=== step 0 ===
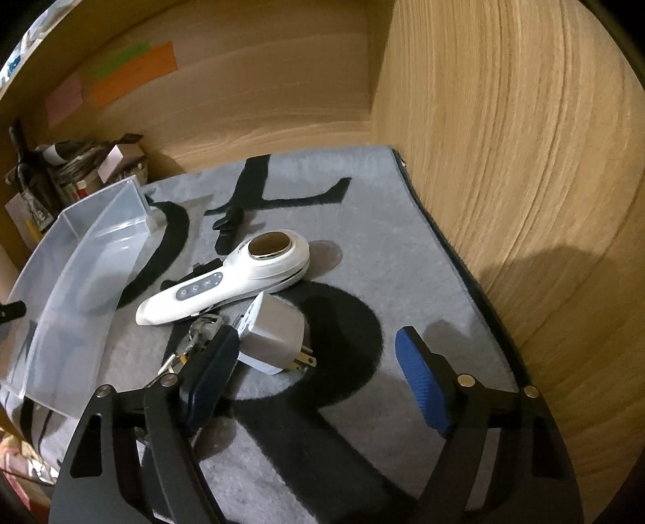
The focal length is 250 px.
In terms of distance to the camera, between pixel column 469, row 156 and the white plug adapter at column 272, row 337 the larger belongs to pixel column 469, row 156.
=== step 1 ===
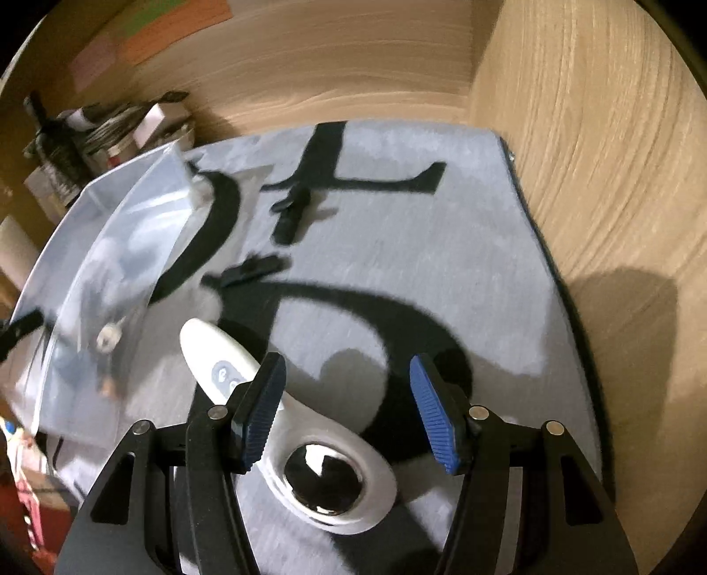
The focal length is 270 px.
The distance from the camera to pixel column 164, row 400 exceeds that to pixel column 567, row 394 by 3.0 centimeters.
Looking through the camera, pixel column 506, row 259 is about 16.4 centimeters away.
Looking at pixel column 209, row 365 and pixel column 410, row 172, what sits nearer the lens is pixel column 209, row 365.
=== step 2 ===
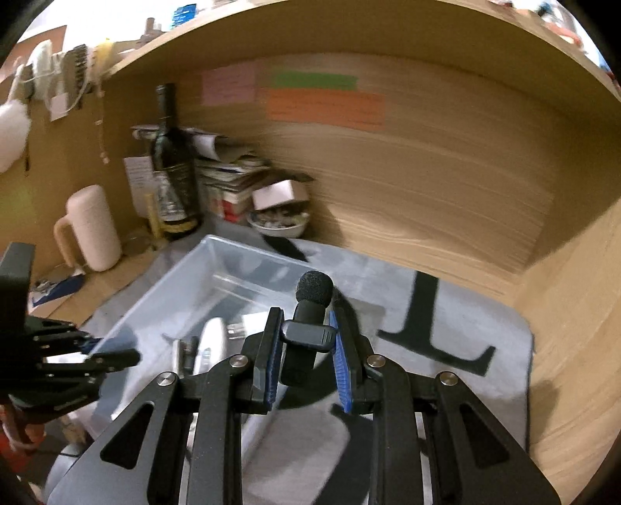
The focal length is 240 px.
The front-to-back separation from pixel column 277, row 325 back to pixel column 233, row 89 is 26.7 centimeters.
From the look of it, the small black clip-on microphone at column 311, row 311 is 11.7 centimeters from the camera.
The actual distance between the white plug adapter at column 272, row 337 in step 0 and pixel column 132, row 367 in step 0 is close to 12.9 centimeters.
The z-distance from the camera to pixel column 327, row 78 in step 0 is 31.3 centimeters.
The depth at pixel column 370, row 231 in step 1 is 19.3 centimeters.
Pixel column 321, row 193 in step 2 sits 42.1 centimeters from the camera.
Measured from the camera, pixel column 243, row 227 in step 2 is 38.9 centimeters away.
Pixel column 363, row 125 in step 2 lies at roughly 32.4 centimeters from the camera.
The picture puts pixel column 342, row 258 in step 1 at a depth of 18.1 centimeters.
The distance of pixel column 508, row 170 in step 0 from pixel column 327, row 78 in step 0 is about 33.8 centimeters.
